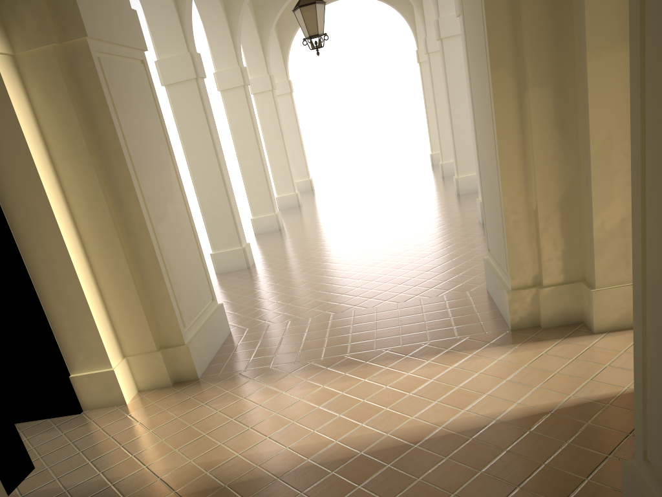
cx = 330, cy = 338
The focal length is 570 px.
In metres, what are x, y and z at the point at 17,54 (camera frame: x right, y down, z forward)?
(-2.93, -2.66, 5.29)

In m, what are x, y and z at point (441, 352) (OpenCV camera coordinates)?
(1.13, 0.14, 5.82)

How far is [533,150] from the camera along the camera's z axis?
206 inches

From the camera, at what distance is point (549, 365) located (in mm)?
5093

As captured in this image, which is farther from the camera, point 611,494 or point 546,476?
point 546,476

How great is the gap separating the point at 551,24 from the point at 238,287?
6611mm

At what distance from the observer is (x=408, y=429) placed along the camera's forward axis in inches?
181

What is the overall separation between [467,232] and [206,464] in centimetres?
731

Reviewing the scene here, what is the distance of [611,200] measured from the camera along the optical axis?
5074 millimetres

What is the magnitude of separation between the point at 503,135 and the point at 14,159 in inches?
182

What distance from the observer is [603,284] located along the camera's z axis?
5.36 meters

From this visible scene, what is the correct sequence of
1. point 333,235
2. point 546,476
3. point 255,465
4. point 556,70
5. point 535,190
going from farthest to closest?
point 333,235, point 535,190, point 556,70, point 255,465, point 546,476

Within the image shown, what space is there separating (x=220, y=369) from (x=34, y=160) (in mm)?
2850

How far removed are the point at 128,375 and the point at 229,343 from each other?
1.45 metres

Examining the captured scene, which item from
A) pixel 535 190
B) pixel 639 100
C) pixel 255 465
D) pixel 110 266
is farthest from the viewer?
pixel 110 266

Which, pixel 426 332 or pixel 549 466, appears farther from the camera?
pixel 426 332

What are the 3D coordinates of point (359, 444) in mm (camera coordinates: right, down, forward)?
(230, 846, 4525)

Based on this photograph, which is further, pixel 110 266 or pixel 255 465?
pixel 110 266

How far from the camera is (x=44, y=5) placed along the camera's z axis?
16.8 ft

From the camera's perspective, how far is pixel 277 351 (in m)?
6.80

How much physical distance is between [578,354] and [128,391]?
4687mm

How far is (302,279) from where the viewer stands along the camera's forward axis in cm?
971

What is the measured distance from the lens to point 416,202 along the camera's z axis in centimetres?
1445
